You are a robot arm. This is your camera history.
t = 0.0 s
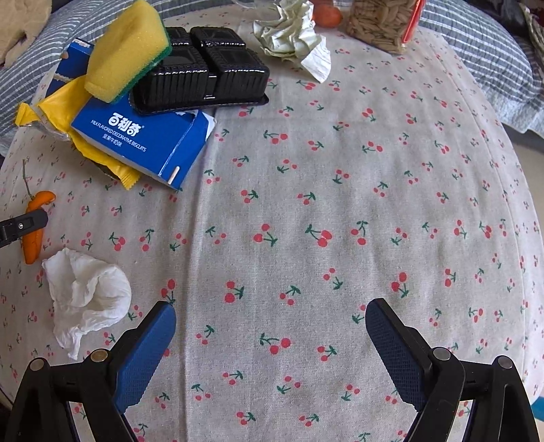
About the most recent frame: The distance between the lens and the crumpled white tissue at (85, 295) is 13.1 cm.
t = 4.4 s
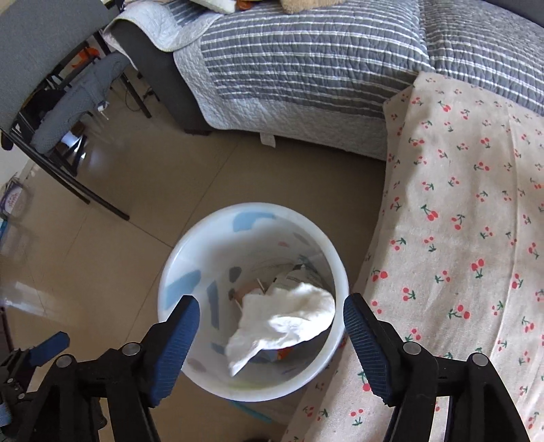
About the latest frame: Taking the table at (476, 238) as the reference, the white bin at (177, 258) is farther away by 8.4 cm.
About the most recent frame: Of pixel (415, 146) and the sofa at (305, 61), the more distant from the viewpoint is the sofa at (305, 61).
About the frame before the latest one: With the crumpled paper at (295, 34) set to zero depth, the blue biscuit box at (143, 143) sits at -3.2 cm.
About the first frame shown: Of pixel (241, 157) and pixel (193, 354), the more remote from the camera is pixel (241, 157).
